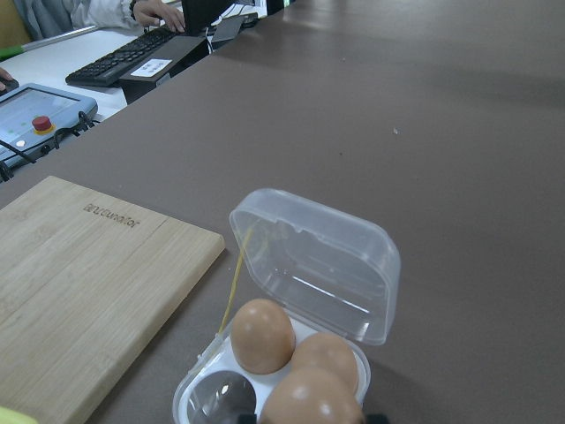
Prompt: Jaw opening for the egg located at 263,339?
Response: Approx. 0.041 m.

Prompt: Based on this photo, what's the distance between the egg located at 263,339 and the lid located at 324,261?
Response: Approx. 0.064 m.

Prompt: How far off is the egg located at 263,339 from whoever took this picture?
Response: Approx. 0.256 m.

